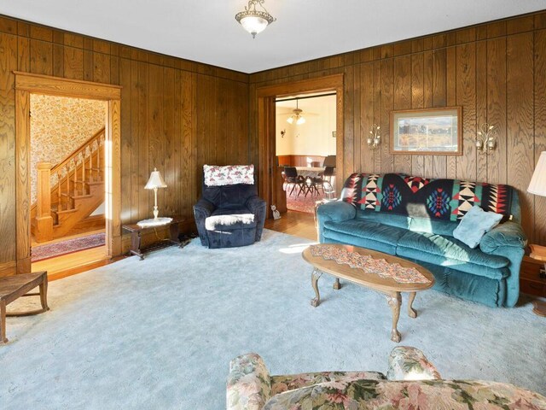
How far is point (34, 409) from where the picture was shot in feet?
5.79

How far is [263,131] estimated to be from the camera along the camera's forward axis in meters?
6.05

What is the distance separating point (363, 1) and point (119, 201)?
11.8 feet

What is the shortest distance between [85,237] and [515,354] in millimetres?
5559

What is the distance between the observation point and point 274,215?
646 cm

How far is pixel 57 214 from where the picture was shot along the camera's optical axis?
216 inches

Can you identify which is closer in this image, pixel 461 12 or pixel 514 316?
pixel 514 316

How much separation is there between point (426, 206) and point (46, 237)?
5.40m

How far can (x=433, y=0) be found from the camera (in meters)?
3.10

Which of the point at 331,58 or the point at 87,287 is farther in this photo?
the point at 331,58

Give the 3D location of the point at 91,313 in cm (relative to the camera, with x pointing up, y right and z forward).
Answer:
(-89, -148, 280)

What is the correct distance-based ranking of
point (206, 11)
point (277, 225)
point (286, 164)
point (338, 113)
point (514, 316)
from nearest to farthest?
1. point (514, 316)
2. point (206, 11)
3. point (338, 113)
4. point (277, 225)
5. point (286, 164)

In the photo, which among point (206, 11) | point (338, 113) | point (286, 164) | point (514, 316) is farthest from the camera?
point (286, 164)

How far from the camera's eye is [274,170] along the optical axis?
253 inches

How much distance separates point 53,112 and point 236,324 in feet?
18.1

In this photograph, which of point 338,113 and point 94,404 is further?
point 338,113

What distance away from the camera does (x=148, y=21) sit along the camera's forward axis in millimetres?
3617

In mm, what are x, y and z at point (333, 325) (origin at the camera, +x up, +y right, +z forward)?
(-923, 466, 2621)

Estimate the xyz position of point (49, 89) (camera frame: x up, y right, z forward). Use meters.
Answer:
(1.27, -2.45, 3.76)

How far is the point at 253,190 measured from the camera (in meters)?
5.35

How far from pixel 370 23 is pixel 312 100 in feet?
22.9

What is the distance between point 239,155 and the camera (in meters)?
6.05

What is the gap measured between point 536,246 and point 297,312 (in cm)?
211
